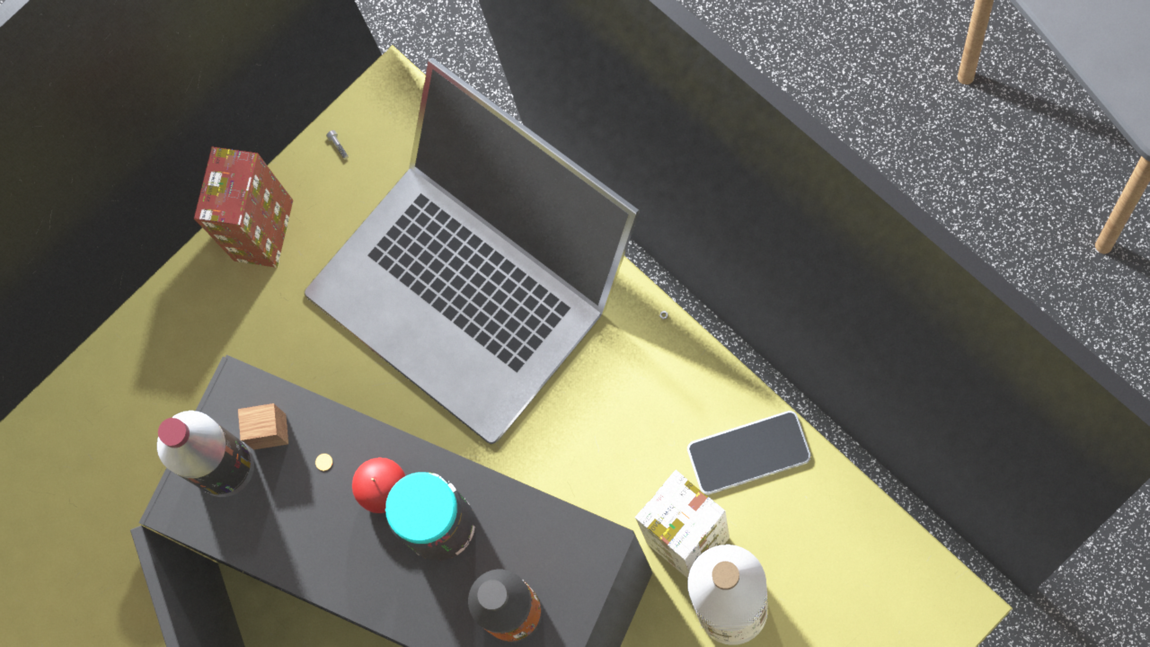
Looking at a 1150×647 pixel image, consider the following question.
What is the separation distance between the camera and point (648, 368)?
2363 mm

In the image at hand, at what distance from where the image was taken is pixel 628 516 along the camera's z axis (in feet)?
7.590

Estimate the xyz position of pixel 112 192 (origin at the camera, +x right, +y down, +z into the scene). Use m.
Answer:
(-0.615, -0.174, 2.422)

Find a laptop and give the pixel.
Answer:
(479,260)

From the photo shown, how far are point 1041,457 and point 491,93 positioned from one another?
138.4 centimetres

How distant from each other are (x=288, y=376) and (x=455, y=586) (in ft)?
1.712

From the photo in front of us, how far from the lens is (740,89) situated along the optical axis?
2016 mm

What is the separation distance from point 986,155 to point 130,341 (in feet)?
4.937

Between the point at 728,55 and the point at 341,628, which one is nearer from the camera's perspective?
the point at 728,55

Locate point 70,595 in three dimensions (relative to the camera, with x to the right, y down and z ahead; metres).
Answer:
(-0.655, 0.353, 2.364)

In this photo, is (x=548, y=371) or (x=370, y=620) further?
(x=548, y=371)

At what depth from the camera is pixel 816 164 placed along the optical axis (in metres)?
2.017

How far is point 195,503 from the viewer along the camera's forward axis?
206.8 cm

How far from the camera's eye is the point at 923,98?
317.2 centimetres

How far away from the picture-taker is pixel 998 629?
2.914 m

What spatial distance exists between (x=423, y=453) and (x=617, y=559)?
0.825 ft

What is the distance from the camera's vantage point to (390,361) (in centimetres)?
239.1

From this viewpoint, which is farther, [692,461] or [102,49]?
[692,461]
